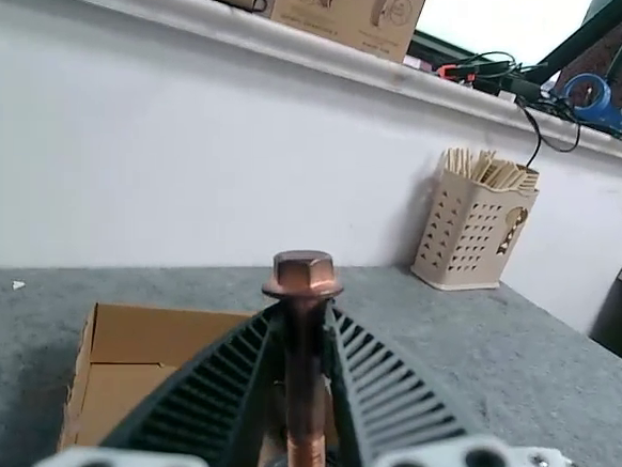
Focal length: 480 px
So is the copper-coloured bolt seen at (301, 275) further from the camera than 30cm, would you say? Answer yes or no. No
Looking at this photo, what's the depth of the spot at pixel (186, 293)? 47.8cm
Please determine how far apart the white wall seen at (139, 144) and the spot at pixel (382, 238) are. 34.4cm
